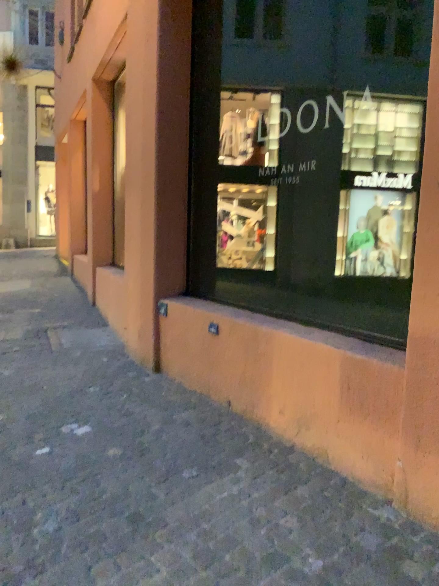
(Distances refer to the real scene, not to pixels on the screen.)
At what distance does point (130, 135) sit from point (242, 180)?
4.44ft

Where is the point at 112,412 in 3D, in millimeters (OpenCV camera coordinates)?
(-735, 864, 3352)

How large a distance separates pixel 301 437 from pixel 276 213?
4.78ft

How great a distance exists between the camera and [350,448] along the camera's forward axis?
2.48 meters

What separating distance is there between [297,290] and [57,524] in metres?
1.90

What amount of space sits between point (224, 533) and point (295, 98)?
2.52m

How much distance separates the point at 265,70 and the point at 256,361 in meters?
1.97

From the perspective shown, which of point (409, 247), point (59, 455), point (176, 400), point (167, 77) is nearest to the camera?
point (409, 247)

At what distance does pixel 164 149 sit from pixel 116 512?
9.13 ft

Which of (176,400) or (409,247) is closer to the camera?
(409,247)

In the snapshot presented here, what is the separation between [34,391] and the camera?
150 inches

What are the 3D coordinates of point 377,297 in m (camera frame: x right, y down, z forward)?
(0.87, 0.06, 2.65)

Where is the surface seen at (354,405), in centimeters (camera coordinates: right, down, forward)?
(68, 59, 244)

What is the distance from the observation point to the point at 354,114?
273 centimetres

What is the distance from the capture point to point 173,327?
3924 millimetres

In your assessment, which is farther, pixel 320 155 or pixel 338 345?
pixel 320 155

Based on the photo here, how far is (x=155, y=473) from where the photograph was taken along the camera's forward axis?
8.27 ft

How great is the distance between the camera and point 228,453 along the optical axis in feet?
8.97

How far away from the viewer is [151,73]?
3.92 m

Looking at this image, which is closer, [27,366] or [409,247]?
[409,247]

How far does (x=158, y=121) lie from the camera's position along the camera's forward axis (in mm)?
3928

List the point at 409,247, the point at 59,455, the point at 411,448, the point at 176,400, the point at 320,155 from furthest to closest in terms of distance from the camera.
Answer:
the point at 176,400 > the point at 320,155 > the point at 59,455 > the point at 409,247 > the point at 411,448

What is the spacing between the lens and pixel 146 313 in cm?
425
